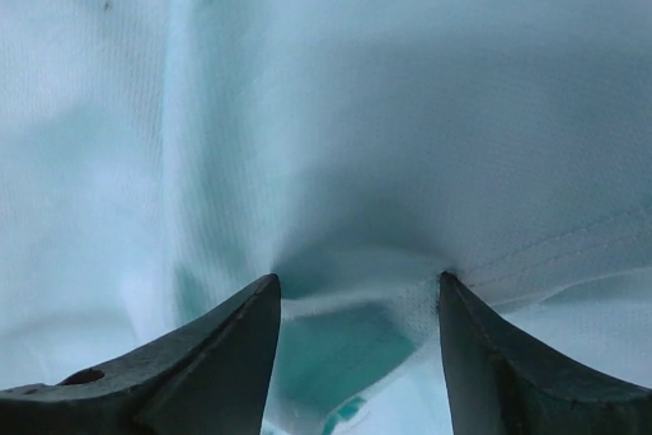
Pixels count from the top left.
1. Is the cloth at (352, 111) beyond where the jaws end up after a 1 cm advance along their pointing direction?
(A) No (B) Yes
B
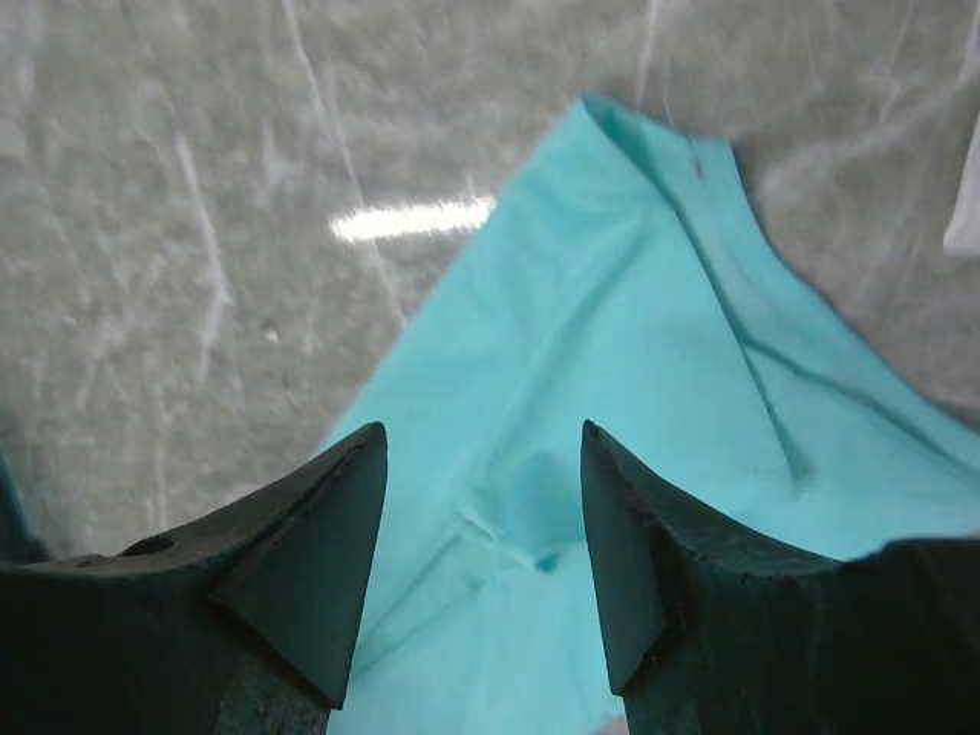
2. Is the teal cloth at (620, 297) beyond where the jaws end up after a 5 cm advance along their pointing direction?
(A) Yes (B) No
A
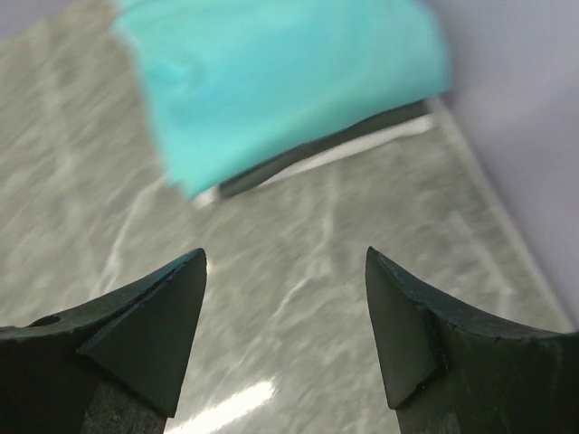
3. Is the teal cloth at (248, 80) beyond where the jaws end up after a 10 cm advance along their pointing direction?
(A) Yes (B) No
A
